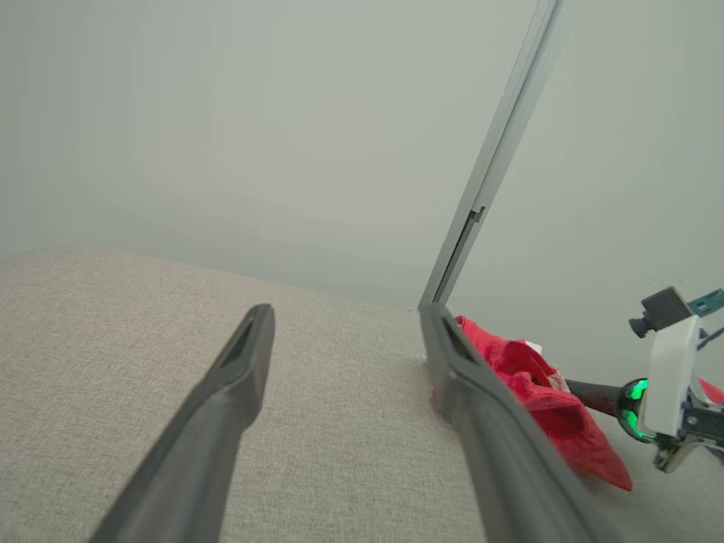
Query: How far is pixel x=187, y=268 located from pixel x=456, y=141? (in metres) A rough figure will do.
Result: ~0.54 metres
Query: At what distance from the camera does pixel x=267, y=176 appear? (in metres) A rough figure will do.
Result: ~0.72 metres
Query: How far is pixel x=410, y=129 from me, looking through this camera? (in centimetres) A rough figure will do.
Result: ~71 centimetres
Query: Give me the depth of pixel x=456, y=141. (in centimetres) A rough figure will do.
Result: ~72 centimetres
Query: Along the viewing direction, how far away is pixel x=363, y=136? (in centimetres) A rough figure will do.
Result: ~70 centimetres
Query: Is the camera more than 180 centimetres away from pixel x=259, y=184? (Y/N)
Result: N
